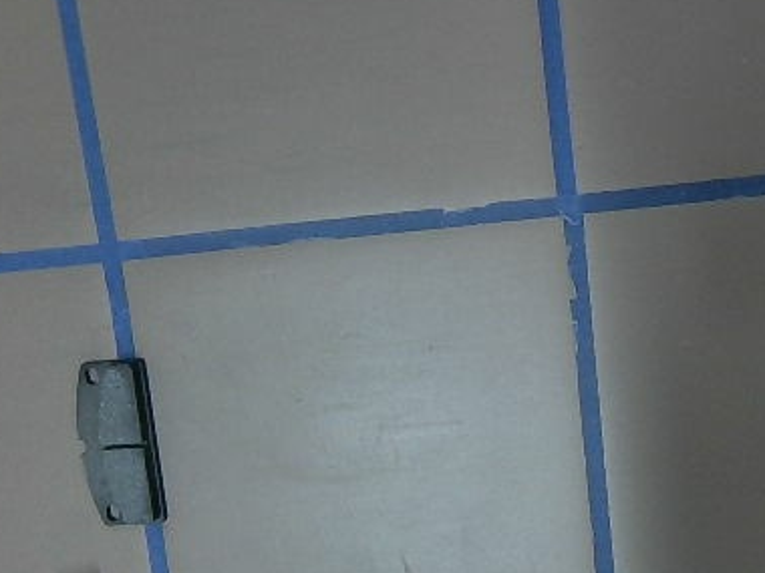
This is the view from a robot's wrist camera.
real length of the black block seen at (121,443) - 0.089m
